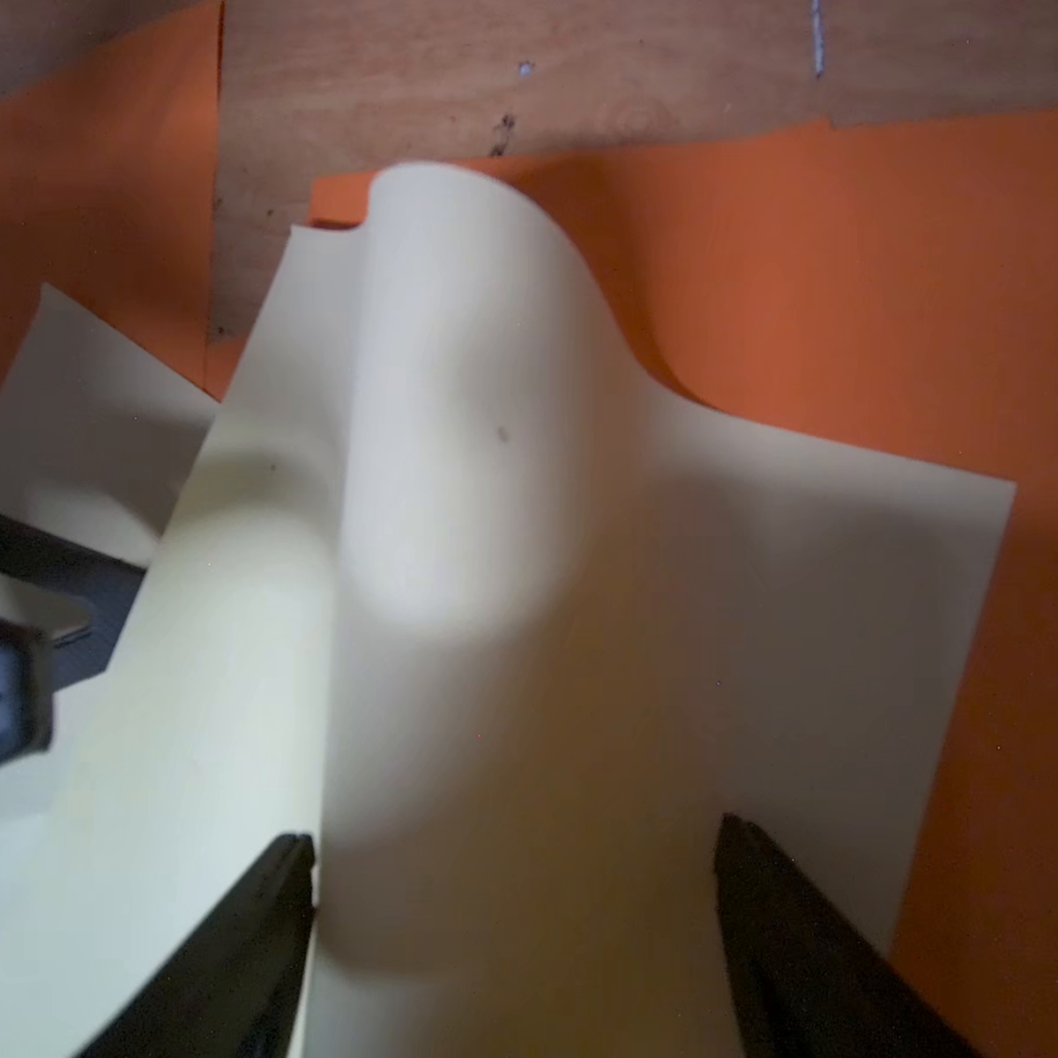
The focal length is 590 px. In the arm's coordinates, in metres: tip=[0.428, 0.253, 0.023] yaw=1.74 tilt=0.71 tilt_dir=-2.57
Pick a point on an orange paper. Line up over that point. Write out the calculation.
Orange paper: pixel (1039, 299)
Spot straight below the gripper: (528, 836)
Error right in the image ≈ 0.085 m
Error up in the image ≈ 0.084 m
Image right, in the arm's axes = (cos(yaw), sin(yaw)) = (cos(1.74), sin(1.74)) = (-0.168, 0.986)
Image up, in the arm's axes = (-sin(yaw), cos(yaw)) = (-0.986, -0.168)
Move = error right × image right + error up × image up = 0.085 × (-0.168, 0.986) + 0.084 × (-0.986, -0.168) = (-0.097, 0.070) m
Target = tip + move = (0.428, 0.253) + (-0.097, 0.070) = (0.331, 0.323) m
Length of the move = √((-0.097)² + 0.070²) = 0.120 m
Already lined up (within 0.02 m)? 0.120 ≥ 0.02, so no
